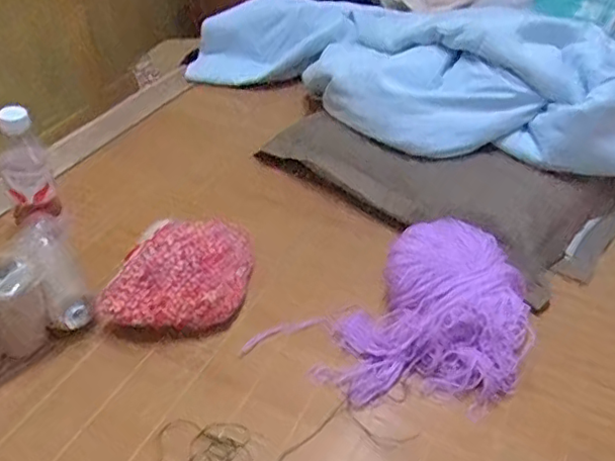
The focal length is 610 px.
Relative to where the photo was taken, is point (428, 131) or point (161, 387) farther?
point (428, 131)

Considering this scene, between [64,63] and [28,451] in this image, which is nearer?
[28,451]

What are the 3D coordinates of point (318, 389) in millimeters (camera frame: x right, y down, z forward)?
(11, 164, 630)

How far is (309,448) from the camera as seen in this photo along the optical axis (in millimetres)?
584

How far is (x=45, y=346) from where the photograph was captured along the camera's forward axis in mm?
653

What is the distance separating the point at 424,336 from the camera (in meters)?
0.638

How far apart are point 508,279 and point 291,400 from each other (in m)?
0.267

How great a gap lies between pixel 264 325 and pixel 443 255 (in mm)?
216

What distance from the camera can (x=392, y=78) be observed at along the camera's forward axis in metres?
0.824

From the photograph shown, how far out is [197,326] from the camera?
66.1 cm

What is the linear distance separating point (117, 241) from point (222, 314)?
0.220 metres

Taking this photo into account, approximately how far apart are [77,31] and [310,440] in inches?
59.41

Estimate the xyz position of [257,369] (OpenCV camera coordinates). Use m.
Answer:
(-0.053, 0.148, 0.650)

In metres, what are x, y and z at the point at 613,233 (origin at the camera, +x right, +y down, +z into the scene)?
(0.406, 0.003, 0.811)

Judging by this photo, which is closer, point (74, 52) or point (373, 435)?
point (373, 435)

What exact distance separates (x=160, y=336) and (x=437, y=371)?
0.302 m

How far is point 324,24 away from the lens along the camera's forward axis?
1.127 metres

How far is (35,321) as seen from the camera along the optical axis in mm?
646

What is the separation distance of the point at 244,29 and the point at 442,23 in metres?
0.465

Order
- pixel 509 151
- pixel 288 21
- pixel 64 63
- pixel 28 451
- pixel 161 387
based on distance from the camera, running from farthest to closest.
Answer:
pixel 64 63 > pixel 288 21 > pixel 509 151 > pixel 161 387 > pixel 28 451

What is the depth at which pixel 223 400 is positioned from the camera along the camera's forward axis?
620 millimetres

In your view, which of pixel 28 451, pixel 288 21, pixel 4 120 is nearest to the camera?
pixel 28 451

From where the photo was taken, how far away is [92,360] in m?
0.648
